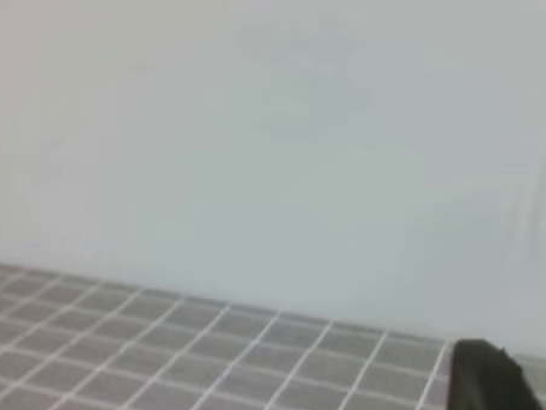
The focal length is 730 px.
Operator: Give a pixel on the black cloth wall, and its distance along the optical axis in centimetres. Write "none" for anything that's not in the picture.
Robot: none
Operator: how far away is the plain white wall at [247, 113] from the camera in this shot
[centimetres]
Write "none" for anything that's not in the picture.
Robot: 59.0 cm
